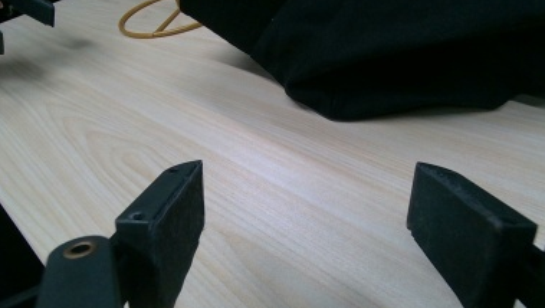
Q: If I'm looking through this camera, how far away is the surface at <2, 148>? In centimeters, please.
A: 25.1
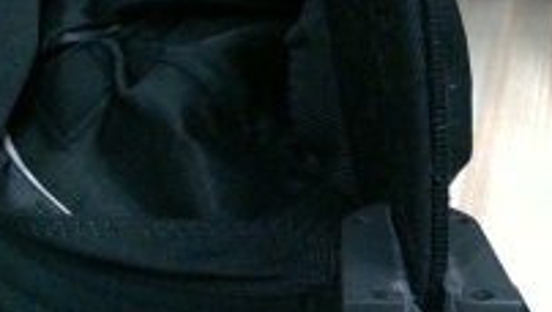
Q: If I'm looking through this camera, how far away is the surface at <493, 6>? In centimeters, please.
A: 27.3
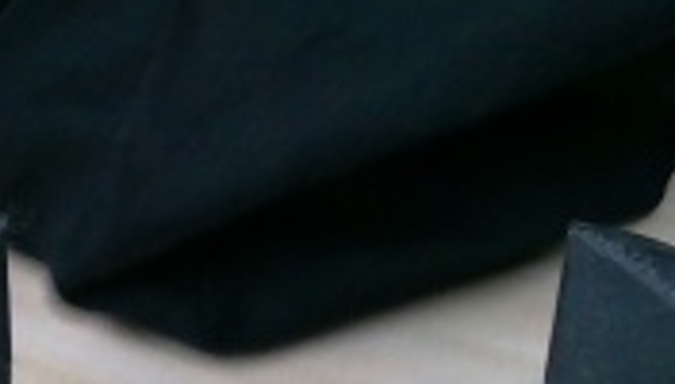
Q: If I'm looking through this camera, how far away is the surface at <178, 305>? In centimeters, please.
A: 18.6
